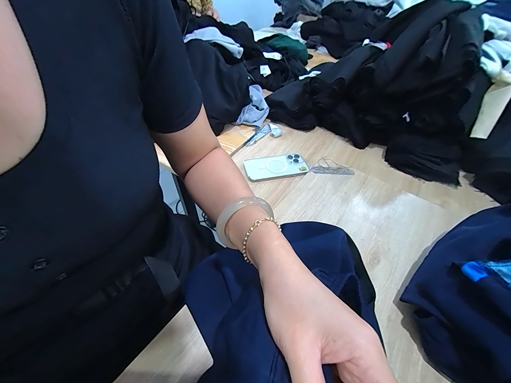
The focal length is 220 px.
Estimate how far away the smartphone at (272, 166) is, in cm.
56.7
